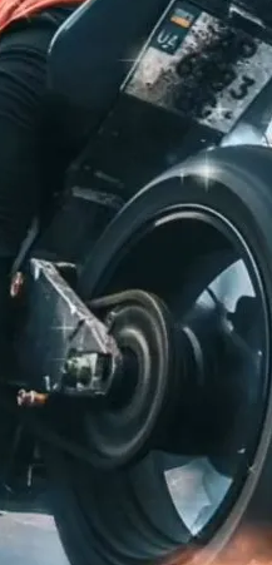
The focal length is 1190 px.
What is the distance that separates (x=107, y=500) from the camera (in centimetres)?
160

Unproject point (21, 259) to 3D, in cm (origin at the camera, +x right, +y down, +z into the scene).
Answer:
(-16, -3, 168)

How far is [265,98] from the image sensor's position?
5.34 ft

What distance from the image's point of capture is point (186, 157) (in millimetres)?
1673

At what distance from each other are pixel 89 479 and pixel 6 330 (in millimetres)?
238

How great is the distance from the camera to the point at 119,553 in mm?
1508

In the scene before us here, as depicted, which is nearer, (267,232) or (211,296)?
(267,232)

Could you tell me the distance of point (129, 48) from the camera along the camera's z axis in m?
1.56

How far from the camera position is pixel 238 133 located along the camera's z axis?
167 centimetres

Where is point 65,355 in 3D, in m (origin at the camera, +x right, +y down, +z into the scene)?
(-0.09, 0.09, 1.52)

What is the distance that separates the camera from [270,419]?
3.96ft

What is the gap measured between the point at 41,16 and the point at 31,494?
70 centimetres

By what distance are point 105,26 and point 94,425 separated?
524 mm

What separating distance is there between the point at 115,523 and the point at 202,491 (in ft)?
0.58

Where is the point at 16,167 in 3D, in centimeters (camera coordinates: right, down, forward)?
(-17, -16, 167)

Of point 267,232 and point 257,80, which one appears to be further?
point 257,80

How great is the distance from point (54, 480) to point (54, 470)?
15 millimetres

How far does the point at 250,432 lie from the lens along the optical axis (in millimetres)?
1280

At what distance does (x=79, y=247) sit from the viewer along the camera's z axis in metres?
1.71

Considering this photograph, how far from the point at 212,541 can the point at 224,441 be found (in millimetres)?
225

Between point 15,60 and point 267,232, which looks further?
point 15,60
